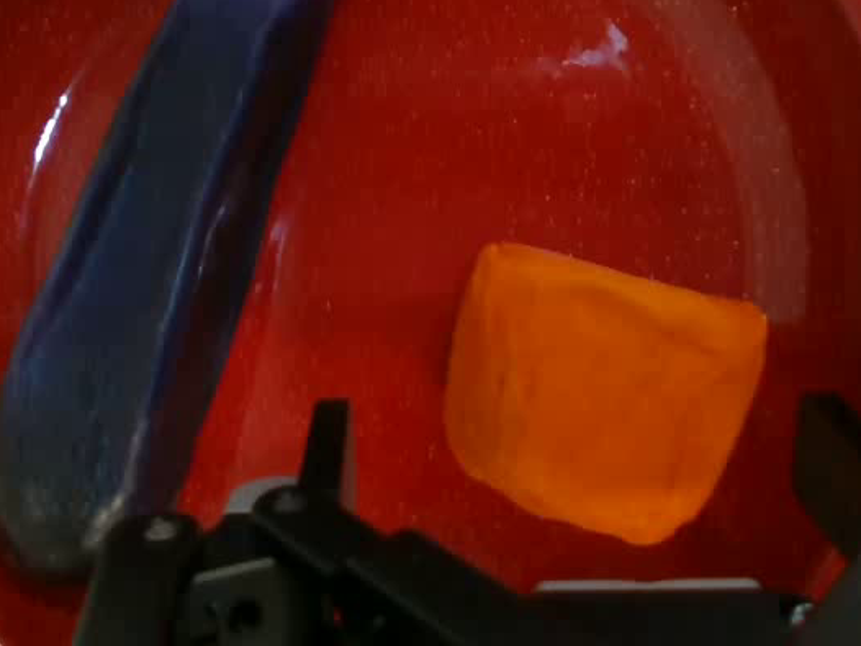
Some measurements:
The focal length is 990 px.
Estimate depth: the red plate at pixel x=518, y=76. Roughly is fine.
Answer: Approximately 25 centimeters.
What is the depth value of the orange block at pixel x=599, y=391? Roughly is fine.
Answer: Approximately 18 centimeters.
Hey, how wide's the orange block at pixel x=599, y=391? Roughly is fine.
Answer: Approximately 6 centimeters.
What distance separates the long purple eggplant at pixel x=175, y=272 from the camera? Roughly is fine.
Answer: Approximately 22 centimeters.
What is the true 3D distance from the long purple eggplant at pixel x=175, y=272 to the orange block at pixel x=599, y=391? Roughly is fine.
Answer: Approximately 10 centimeters.
